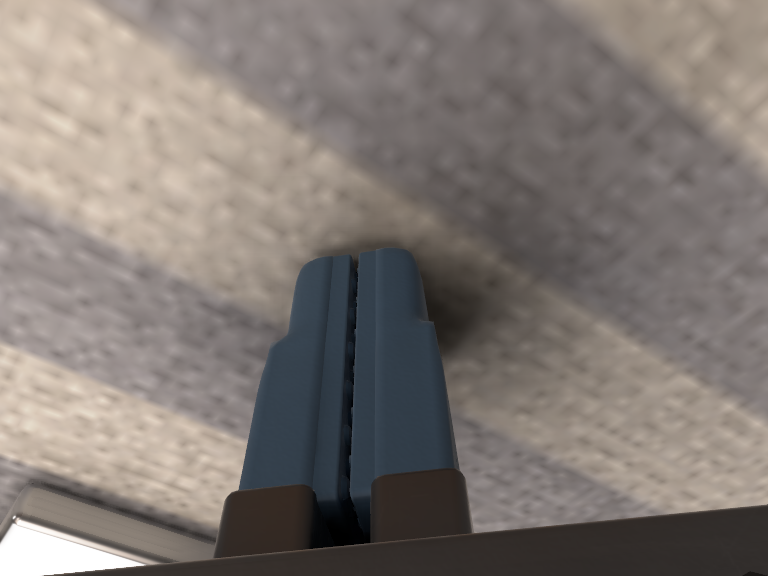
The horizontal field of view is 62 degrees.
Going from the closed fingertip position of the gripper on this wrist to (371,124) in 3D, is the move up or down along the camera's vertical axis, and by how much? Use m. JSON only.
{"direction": "up", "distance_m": 0.035}

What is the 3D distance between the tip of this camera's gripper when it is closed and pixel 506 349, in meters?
0.03

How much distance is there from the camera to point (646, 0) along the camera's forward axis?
95mm

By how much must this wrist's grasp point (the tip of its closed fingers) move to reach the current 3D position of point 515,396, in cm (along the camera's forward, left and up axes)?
(1.8, -3.3, -1.8)

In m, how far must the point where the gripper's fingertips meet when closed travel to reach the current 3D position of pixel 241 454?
0.06

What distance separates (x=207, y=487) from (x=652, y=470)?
117 millimetres

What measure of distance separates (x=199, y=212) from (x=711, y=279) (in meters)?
0.10

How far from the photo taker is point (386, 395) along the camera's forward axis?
0.09 m

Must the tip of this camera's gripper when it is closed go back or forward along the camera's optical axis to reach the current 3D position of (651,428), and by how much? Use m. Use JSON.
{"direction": "forward", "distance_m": 0.026}

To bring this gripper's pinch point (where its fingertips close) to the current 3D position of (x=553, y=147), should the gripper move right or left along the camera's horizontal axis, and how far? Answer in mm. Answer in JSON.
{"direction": "right", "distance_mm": 31}

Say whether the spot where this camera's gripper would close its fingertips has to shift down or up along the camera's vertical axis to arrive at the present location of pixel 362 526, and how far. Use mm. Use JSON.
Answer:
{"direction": "down", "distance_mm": 23}

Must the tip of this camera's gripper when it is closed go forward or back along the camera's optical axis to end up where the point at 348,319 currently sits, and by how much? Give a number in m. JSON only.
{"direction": "back", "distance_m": 0.026}

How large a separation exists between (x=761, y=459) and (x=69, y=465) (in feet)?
0.58

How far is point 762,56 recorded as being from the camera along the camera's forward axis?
0.10 meters

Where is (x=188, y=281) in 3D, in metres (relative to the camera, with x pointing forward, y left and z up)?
(0.127, 0.039, 0.001)

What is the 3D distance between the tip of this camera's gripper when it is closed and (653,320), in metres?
0.06

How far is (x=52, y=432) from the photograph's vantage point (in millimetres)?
155

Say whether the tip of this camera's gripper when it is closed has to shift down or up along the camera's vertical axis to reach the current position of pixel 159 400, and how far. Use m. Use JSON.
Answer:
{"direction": "down", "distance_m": 0.018}

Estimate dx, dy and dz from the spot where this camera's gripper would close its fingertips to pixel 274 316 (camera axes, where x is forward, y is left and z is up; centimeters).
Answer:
(0.2, 2.0, 0.2)

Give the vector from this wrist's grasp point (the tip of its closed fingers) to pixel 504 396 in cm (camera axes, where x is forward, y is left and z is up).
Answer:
(1.8, -3.0, -1.8)
